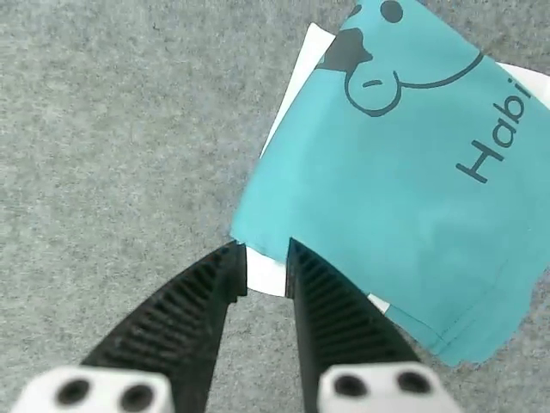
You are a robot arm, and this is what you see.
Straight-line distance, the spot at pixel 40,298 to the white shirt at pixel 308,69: 8.7 inches.
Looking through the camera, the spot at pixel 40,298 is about 9.8 inches away.
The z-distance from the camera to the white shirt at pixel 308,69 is 8.6 inches.
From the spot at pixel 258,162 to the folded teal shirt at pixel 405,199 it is 3.7 inches.
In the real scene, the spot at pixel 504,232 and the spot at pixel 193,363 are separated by 8.9 inches, point to point.
